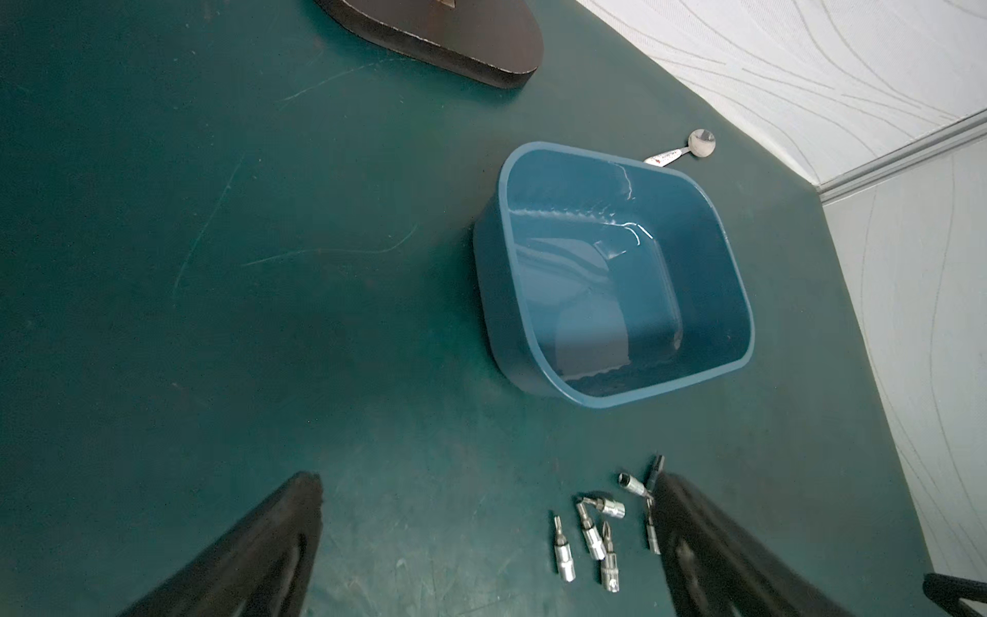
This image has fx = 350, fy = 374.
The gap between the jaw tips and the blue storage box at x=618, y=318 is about 244 mm.
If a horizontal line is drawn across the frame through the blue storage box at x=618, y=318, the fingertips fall below it.
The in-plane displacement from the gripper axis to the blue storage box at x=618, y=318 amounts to 116 mm right and 63 mm down.
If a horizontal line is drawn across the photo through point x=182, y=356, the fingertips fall below it.
